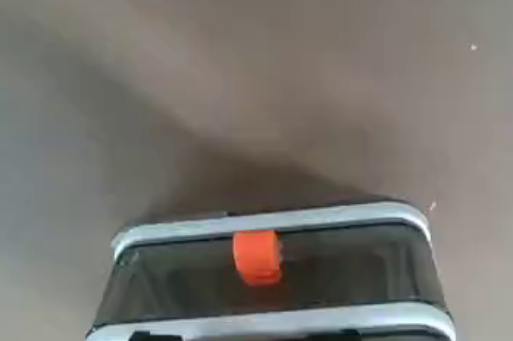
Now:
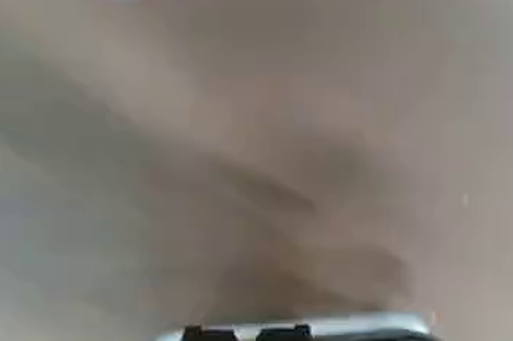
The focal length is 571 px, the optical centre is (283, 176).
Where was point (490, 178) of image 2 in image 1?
[505, 20]
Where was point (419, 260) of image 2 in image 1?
[417, 133]
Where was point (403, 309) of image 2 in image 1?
[398, 196]
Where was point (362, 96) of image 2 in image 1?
out of view
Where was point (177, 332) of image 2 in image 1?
[137, 227]
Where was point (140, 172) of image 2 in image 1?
[75, 16]
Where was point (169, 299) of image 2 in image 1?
[125, 185]
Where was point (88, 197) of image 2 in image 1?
[17, 52]
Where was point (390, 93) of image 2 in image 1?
out of view
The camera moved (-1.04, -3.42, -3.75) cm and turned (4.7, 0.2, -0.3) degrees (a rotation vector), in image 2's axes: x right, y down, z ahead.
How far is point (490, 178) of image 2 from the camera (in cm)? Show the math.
Match in image 1: (505, 20)
Lens distortion: small
With the camera's turn undone = (505, 20) rotated by (-4.7, -0.2, 0.3) degrees = (499, 71)
Shift in y = 71 - 178 = -107 px
Pixels from centre = 71 - 176 = -105 px
Depth = (focal length * move down - pixels from centre * move ahead) / shift = (571 * (-3.42) - (-105) * (-3.75)) / (-107) = (-1952.82 - 393.75) / (-107) = -2346.57 / (-107) = 21.9 cm
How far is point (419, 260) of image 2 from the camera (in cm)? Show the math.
Match in image 1: (417, 133)
Lens distortion: small
With the camera's turn undone = (417, 133) rotated by (-4.7, -0.2, 0.3) degrees = (415, 181)
Shift in y = 181 - 260 = -79 px
Pixels from centre = 181 - 176 = 5 px
Depth = (focal length * move down - pixels from centre * move ahead) / shift = (571 * (-3.42) - 5 * (-3.75)) / (-79) = (-1952.82 - (-18.75)) / (-79) = -1934.07 / (-79) = 24.5 cm
